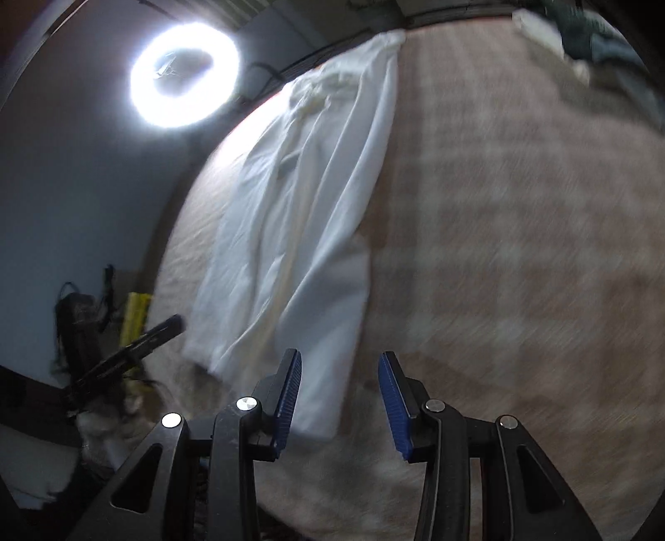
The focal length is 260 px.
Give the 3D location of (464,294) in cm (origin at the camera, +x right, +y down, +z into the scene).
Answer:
(7.2, 0.5, 12.9)

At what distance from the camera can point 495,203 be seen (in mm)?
129

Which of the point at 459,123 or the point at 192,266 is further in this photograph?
the point at 192,266

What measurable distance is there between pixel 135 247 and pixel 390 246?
2566 millimetres

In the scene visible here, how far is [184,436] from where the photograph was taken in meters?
0.062

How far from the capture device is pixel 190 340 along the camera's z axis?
296mm

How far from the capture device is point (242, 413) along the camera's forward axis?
0.240 feet

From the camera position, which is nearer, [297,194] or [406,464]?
[406,464]

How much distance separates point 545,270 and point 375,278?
10.7 centimetres

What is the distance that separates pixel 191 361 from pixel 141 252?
2340 millimetres

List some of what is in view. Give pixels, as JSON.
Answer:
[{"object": "ring light", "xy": [185, 75]}]

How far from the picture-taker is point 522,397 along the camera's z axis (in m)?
0.093

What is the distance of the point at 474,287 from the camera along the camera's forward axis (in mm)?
127

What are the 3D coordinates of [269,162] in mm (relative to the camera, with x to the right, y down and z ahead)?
(-80, -154, 285)

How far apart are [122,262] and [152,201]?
0.636 metres

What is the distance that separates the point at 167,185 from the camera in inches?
76.39

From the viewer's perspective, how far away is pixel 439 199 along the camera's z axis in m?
0.155

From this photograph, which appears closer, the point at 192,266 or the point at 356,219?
the point at 356,219
